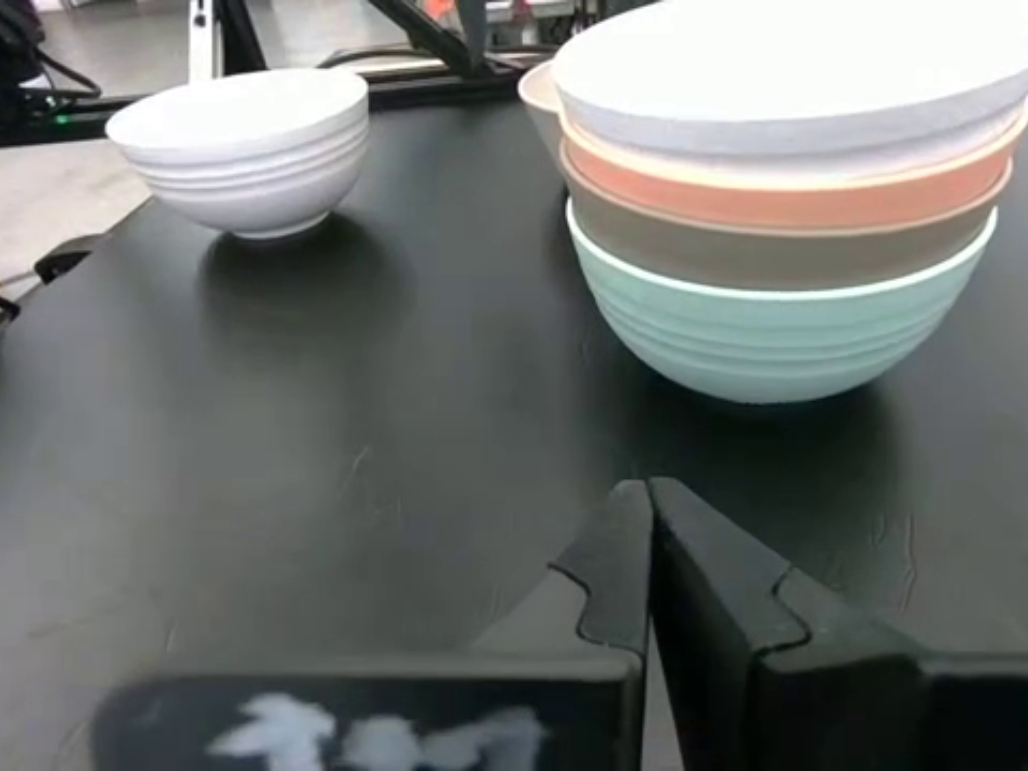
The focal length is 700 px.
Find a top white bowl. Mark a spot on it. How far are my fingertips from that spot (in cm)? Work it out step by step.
Where the fingertips would meet: at (644, 508), depth ≈ 10.9 cm
Top white bowl: at (290, 97), depth ≈ 45.6 cm
Ahead = object depth − fingertip depth = 45.6 − 10.9 = 34.7 cm
Right of the fingertips ≈ -20.0 cm
Down from the fingertips ≈ -21.2 cm
Distance = √(ahead² + right² + down²) = √(34.7² + (-20.0)² + (-21.2)²) = 45.3 cm
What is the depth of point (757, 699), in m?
0.058
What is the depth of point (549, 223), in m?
0.425
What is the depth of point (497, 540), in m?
0.238
